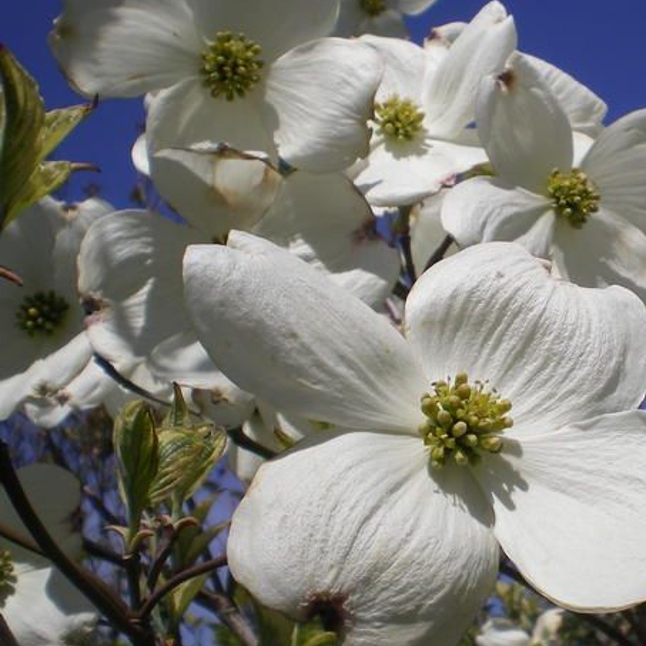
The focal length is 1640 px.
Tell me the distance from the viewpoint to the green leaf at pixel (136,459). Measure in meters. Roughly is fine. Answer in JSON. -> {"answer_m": 0.24}
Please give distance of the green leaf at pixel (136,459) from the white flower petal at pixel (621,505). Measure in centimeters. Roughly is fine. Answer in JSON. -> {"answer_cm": 7}
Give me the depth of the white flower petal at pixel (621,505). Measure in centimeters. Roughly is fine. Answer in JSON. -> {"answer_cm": 24}
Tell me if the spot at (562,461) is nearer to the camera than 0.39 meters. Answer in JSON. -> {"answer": true}
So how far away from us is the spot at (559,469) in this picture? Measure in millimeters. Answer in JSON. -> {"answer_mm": 241}
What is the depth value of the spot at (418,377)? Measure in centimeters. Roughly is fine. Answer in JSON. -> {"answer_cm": 25}
